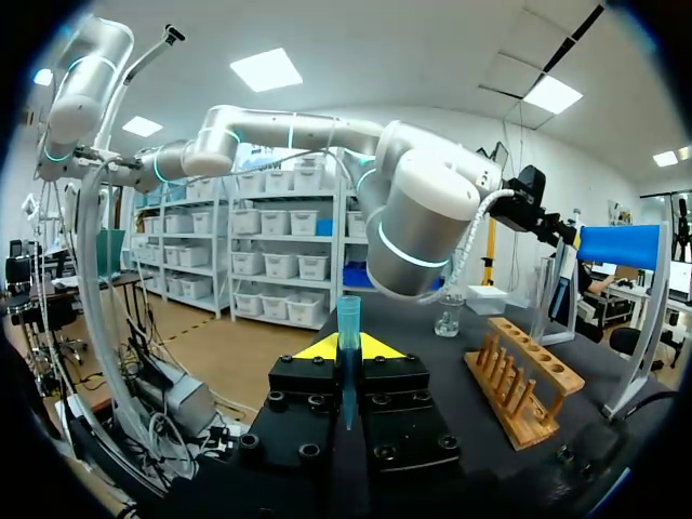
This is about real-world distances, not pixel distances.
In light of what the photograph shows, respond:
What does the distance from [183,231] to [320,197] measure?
1.931 m

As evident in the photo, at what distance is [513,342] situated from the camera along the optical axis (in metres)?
0.247

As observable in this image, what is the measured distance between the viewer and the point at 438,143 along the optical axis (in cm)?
28.3

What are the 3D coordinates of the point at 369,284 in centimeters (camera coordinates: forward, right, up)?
(192.9, 15.9, -27.6)

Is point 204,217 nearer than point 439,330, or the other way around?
point 439,330

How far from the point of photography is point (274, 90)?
80.45 inches

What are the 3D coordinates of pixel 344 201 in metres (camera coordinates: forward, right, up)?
(1.972, -0.054, 0.446)

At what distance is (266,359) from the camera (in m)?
1.554

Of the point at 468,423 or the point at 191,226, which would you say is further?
the point at 191,226

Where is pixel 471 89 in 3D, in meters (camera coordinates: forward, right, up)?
(1.721, 1.303, 1.751)

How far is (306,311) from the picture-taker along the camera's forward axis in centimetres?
203.9

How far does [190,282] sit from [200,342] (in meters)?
1.017

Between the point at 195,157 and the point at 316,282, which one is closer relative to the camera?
the point at 195,157

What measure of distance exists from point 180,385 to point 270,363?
0.920m

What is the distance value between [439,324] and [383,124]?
8.303 ft

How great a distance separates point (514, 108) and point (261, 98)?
3.105 m

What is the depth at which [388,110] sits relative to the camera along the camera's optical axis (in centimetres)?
235.3

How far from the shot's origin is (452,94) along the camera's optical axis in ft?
6.305

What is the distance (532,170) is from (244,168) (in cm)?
307.7

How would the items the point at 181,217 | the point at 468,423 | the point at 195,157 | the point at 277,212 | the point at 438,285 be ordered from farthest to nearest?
1. the point at 181,217
2. the point at 277,212
3. the point at 438,285
4. the point at 195,157
5. the point at 468,423

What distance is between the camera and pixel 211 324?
200.8 cm

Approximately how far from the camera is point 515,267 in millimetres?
2177

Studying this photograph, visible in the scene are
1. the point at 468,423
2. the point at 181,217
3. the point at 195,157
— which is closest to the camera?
the point at 468,423
